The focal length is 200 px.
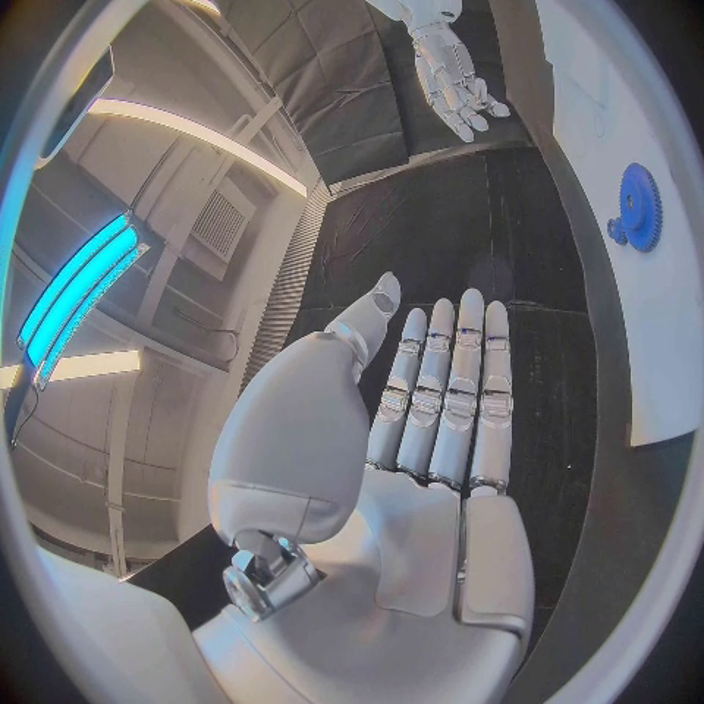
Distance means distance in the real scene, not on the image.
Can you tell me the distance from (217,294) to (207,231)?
19.11 inches

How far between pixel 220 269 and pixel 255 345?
2.833ft

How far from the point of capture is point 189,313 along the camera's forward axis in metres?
1.381

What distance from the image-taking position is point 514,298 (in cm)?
57.4

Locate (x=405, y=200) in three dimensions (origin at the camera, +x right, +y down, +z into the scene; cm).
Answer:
(26.9, -66.4, 93.3)

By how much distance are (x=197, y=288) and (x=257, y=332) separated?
2.625 feet

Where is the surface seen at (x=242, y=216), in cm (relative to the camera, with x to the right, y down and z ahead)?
(-113.3, -110.2, 162.2)

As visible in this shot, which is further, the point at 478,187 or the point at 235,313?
the point at 235,313

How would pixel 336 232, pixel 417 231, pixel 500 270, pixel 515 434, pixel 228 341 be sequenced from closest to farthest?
pixel 515 434, pixel 500 270, pixel 417 231, pixel 336 232, pixel 228 341

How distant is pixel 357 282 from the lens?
939 millimetres

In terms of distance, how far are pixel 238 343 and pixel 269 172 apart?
1.147 metres

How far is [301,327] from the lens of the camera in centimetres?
105.8

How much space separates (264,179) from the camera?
172.5 centimetres

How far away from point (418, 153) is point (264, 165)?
3.797 feet

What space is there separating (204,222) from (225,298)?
61.1 centimetres

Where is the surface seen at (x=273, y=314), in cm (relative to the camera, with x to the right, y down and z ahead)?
(-55.2, -21.0, 125.8)

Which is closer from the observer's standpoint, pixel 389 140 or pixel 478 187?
pixel 478 187

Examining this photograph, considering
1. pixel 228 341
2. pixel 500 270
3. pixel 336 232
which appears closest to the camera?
pixel 500 270

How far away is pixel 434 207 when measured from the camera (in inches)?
32.39

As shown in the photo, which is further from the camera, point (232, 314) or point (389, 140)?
point (232, 314)

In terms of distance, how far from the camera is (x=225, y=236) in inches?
59.67

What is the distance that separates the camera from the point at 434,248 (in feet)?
2.527

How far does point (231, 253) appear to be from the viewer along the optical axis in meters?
1.599
